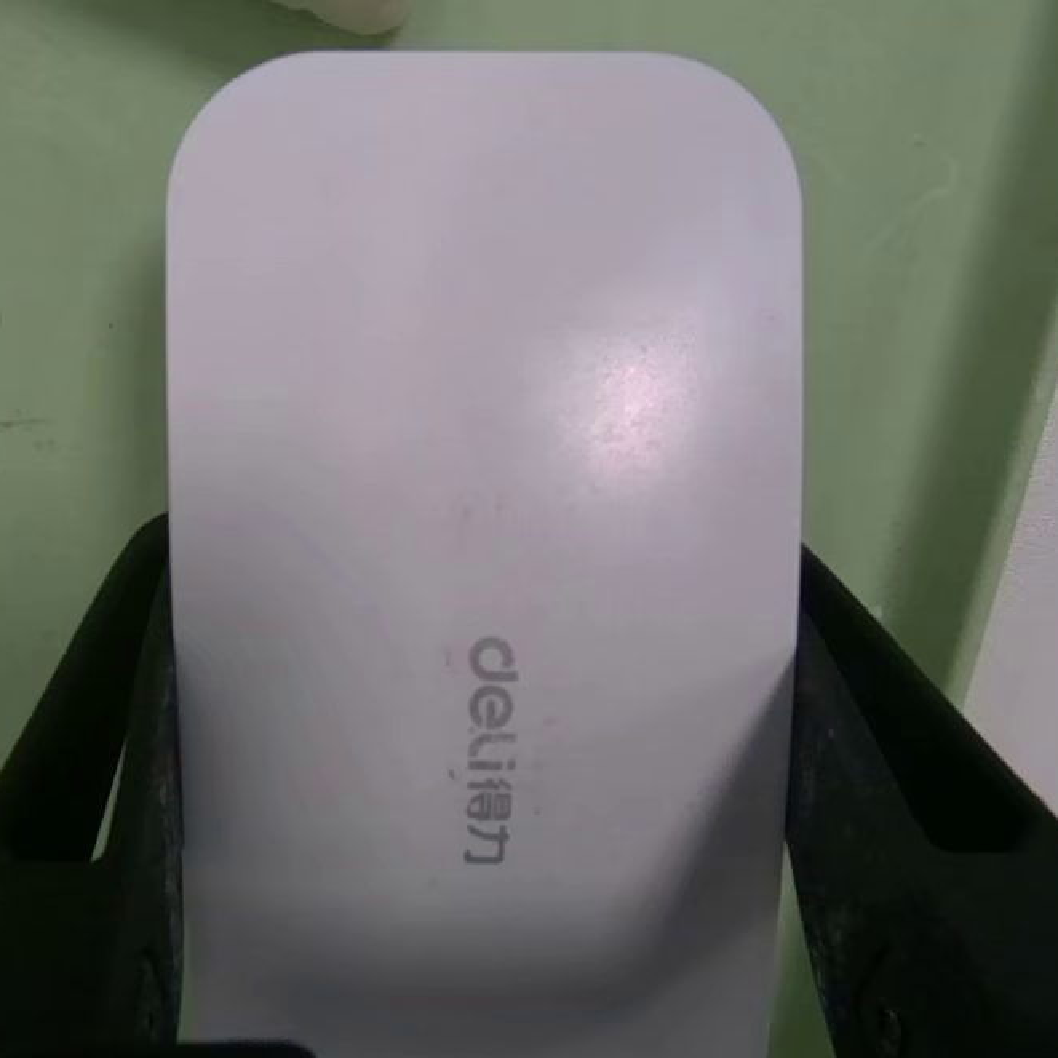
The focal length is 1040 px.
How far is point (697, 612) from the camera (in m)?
0.106
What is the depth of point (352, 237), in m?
0.104
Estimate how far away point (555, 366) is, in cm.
10.4
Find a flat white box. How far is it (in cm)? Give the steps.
Position in the image: (481, 400)
Endpoints: (171, 589), (798, 589)
Span in pixels = 798 − 171 = 627 px
Physical span ≈ 6.5 cm
Distance = focal length × physical span / span in pixels = 1040 × 6.5 / 627 = 10.8 cm
